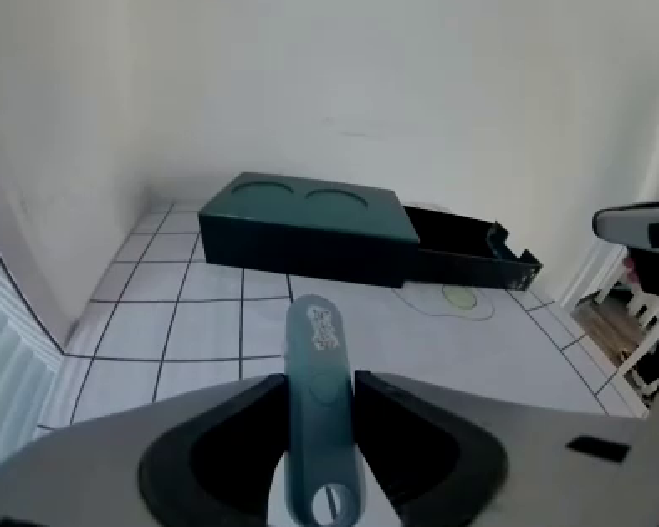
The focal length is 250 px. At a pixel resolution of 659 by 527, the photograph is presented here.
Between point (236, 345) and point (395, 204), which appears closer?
point (236, 345)

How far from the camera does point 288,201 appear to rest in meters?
0.291

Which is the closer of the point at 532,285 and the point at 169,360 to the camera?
the point at 169,360

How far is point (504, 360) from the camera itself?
0.739 ft

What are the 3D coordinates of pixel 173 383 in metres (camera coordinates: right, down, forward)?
(-0.120, 0.095, 0.165)

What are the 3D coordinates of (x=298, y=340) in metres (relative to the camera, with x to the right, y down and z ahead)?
(-0.014, 0.036, 0.113)

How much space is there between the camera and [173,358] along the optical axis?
0.596ft

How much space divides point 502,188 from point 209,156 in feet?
2.213

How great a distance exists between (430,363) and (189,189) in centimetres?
43.8

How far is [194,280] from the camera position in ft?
0.843

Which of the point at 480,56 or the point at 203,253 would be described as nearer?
the point at 203,253

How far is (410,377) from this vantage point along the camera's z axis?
0.205 meters

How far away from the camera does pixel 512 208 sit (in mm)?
622

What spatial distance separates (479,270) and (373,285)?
0.459 ft

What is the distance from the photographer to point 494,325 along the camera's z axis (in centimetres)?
26.5

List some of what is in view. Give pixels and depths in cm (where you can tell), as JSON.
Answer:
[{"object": "dark green box", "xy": [303, 230], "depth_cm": 25.3}, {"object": "grey-blue plastic utility knife", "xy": [320, 407]}]

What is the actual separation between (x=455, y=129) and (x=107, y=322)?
63.1 centimetres

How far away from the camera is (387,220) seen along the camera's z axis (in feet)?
0.936
